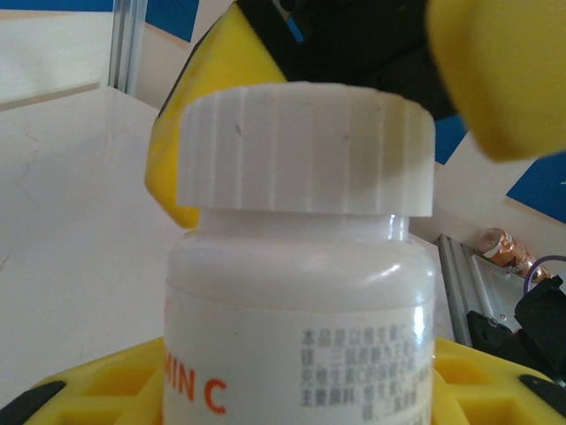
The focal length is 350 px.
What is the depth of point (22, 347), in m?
0.267
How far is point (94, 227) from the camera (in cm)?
38.7
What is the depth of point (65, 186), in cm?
42.0
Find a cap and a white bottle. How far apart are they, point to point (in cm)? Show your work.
Cap: at (292, 146), depth ≈ 4.1 cm
White bottle: at (302, 285), depth ≈ 4.0 cm
Gap across the image ≈ 1.6 cm
Depth gap = 4.1 − 4.0 = 0.1 cm
Total distance = √(gap across the image² + depth gap²) = √(1.6² + 0.1²) = 1.6 cm
